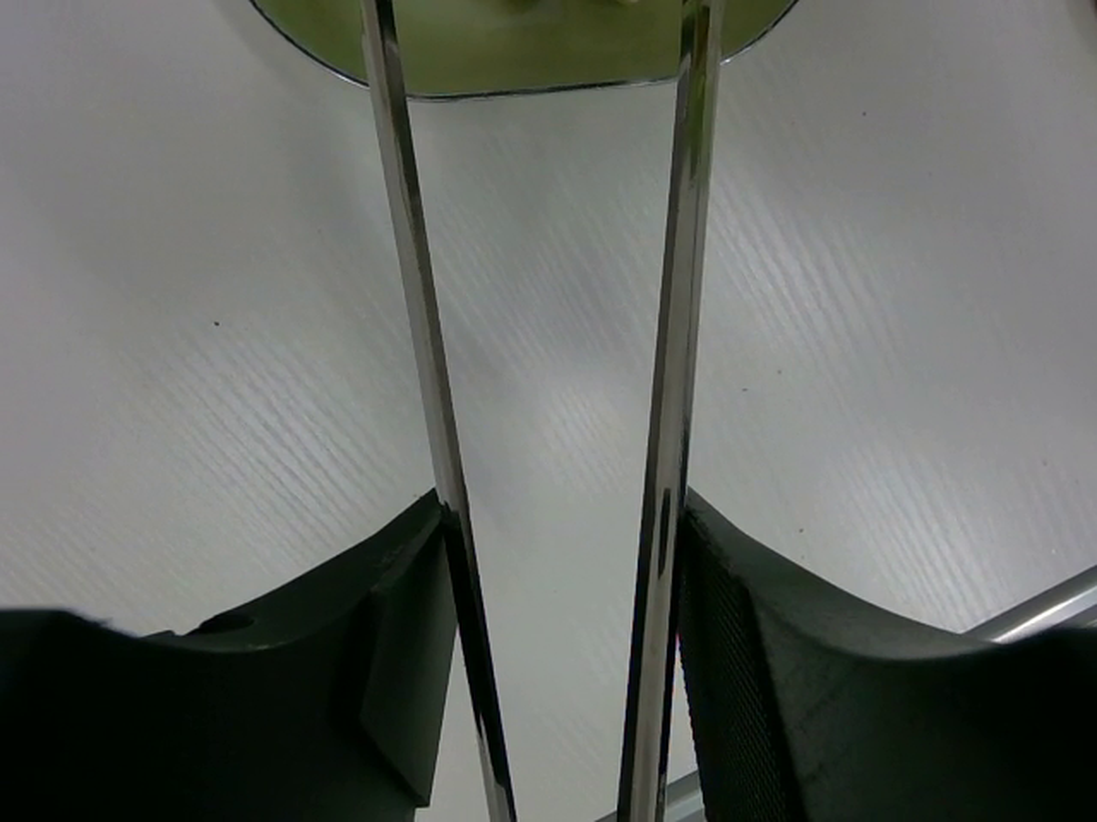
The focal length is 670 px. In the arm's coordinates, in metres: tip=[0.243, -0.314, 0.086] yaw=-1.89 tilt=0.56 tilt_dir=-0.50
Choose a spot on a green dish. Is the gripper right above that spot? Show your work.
Green dish: pixel (463, 47)
Where the gripper would land: (539, 402)
Offset right in the picture ≈ -0.019 m
Offset up in the picture ≈ 0.101 m
Picture right, in the arm's axes = (cos(yaw), sin(yaw)) = (cos(-1.89), sin(-1.89)) = (-0.314, -0.949)
Picture up, in the arm's axes = (-sin(yaw), cos(yaw)) = (0.949, -0.314)
Move = offset right · picture right + offset up · picture up = -0.019 · (-0.314, -0.949) + 0.101 · (0.949, -0.314) = (0.102, -0.014) m
New position = tip + move = (0.243, -0.314) + (0.102, -0.014) = (0.345, -0.328) m
Length of the move = √(0.102² + (-0.014)²) = 0.103 m
Lined up (within 0.02 m)? 0.103 ≥ 0.02, so no
